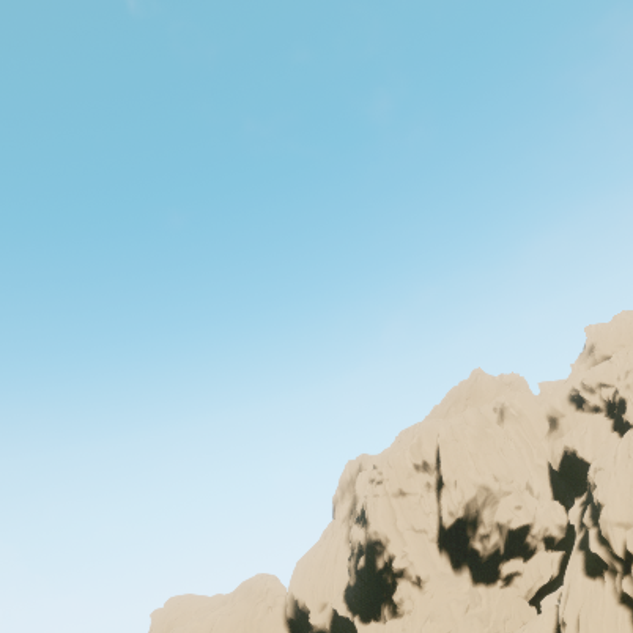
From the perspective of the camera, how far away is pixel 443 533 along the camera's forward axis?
59153 mm

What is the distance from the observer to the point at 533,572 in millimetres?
61210

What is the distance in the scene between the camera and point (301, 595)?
75844 mm

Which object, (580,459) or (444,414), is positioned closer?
(580,459)

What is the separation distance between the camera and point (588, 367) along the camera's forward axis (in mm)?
78105

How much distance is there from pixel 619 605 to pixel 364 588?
27.4 metres

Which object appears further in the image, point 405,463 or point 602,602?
point 405,463

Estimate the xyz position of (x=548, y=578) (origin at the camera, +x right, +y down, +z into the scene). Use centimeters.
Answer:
(2565, 2928, 6012)

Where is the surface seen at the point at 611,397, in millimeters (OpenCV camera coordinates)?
(34597, 9532, 63199)

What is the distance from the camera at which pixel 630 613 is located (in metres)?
44.6

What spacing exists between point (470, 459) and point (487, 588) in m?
15.7

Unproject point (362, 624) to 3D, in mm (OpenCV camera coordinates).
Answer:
(5146, 36099, 61527)

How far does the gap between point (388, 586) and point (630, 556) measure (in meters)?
25.0

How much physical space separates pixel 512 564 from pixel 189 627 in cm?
5014

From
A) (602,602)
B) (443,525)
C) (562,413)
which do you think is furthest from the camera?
(562,413)

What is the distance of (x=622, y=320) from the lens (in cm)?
7807

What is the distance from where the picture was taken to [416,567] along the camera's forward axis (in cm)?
5749

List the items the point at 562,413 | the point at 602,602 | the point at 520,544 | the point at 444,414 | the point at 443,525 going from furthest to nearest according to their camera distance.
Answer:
the point at 444,414
the point at 562,413
the point at 520,544
the point at 443,525
the point at 602,602

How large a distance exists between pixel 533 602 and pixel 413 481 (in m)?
19.5

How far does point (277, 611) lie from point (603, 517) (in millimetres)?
53721

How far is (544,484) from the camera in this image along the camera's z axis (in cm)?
6880

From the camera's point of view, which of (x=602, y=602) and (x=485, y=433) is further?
(x=485, y=433)

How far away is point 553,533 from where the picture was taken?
205 feet
